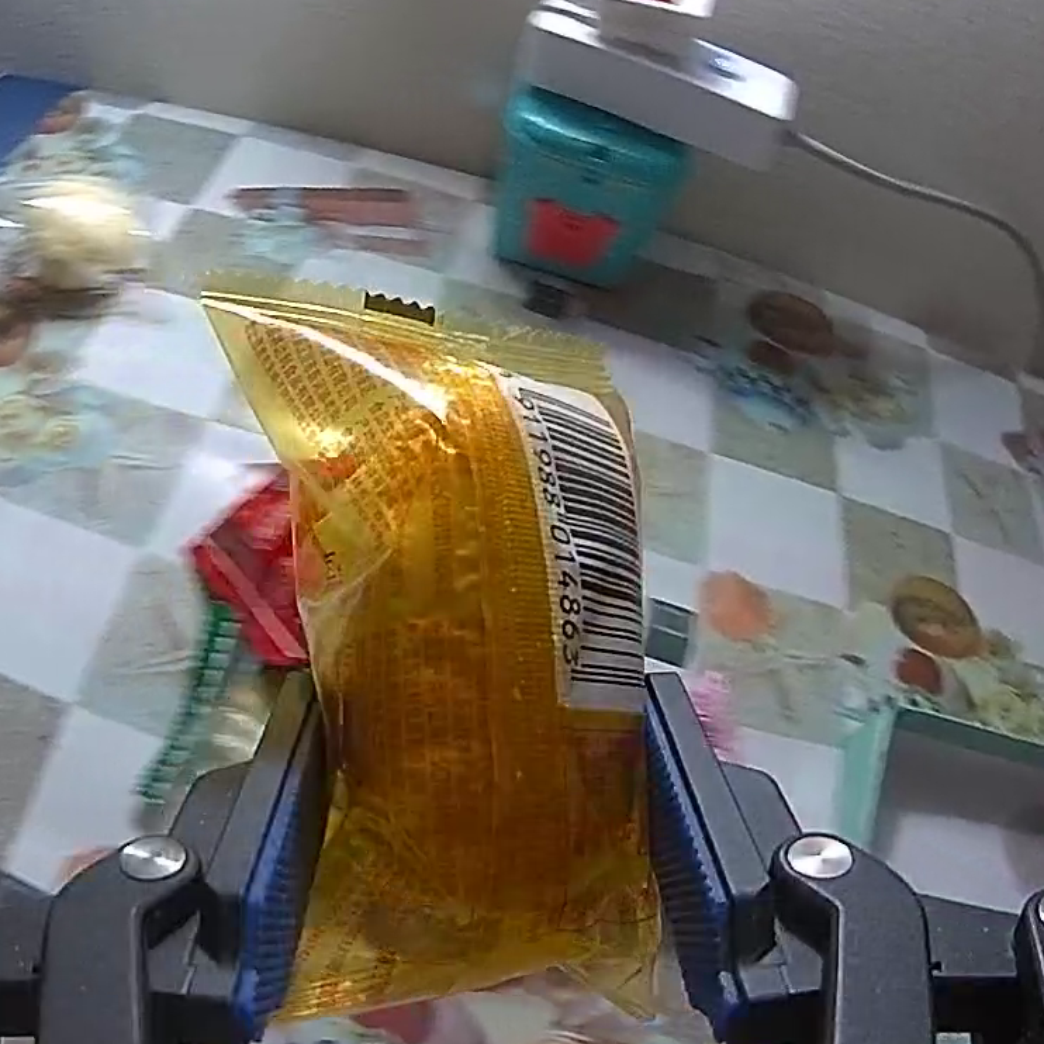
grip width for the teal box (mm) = 74
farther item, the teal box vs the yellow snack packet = teal box
